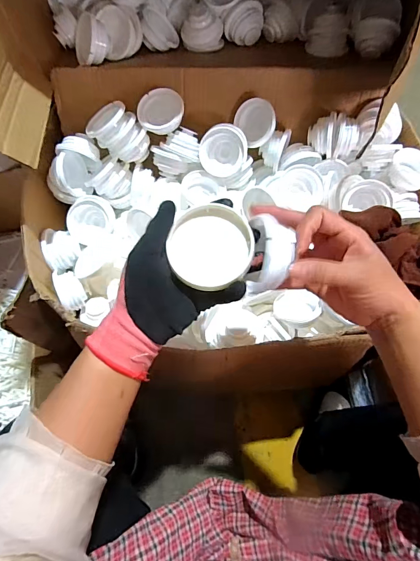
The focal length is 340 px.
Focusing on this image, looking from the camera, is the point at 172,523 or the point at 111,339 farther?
the point at 172,523

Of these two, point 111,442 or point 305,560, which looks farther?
point 305,560

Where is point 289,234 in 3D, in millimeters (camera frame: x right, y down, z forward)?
(72, -41, 306)

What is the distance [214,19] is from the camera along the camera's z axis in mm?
570

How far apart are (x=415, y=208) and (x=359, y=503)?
428 millimetres

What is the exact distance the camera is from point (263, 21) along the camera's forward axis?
1.949ft

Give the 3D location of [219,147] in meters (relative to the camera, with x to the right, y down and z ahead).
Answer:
(0.016, -0.224, 0.563)

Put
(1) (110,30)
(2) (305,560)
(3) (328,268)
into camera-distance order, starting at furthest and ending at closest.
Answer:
(1) (110,30), (2) (305,560), (3) (328,268)

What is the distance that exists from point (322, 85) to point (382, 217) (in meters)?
0.25

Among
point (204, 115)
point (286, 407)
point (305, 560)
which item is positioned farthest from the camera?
point (286, 407)

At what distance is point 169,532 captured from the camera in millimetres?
388

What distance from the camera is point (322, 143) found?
0.55m

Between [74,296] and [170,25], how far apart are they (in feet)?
1.64

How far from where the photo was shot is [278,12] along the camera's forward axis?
579 millimetres

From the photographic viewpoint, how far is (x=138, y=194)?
1.846 feet

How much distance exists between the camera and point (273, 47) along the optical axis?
0.60m

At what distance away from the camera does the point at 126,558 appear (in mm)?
350

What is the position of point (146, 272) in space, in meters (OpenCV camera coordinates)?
(-0.057, -0.008, 0.299)

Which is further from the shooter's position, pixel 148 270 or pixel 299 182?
pixel 299 182

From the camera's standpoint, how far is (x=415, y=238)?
1.637 feet

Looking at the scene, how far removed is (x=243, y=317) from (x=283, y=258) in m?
0.25

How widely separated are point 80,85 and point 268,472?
834 mm

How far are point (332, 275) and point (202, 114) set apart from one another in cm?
48.3
